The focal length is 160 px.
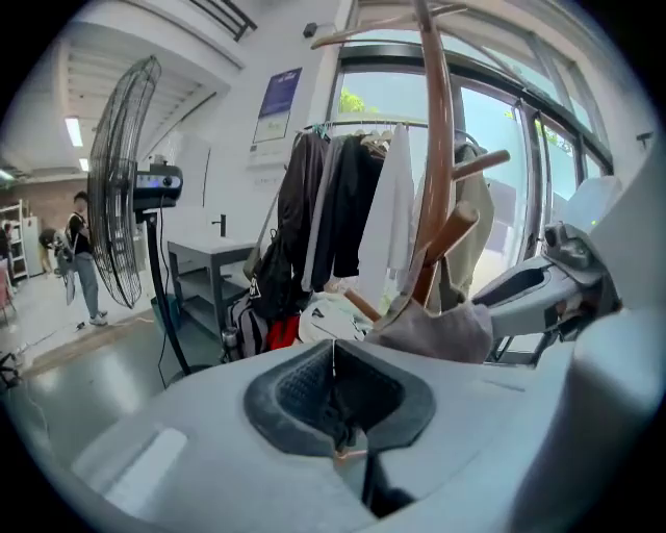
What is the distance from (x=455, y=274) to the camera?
413 millimetres

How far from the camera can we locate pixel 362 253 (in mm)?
556

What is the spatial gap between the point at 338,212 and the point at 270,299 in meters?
0.541

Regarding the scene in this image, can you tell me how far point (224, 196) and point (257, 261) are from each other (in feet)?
2.531

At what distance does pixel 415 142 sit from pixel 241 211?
1.233 meters

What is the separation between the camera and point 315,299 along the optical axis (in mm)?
1012

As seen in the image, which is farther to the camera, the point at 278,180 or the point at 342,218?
the point at 278,180

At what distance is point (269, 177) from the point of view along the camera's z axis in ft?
3.068

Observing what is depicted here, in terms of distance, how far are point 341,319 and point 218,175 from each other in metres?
1.533

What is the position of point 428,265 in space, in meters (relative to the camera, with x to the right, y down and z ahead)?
(0.097, 0.000, 0.146)

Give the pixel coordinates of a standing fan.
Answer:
[130, 188]

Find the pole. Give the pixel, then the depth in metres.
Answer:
[438, 157], 0.135 metres

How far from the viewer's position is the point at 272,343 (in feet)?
2.794

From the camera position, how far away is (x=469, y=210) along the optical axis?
0.256ft

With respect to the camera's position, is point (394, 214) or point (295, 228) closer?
point (394, 214)

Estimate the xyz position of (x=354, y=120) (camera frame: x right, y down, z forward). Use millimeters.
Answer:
(115, -774, 652)

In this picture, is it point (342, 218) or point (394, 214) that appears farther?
point (342, 218)

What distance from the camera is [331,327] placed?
2.640ft

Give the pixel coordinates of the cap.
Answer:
(438, 332)

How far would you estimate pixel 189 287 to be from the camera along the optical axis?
0.885 metres
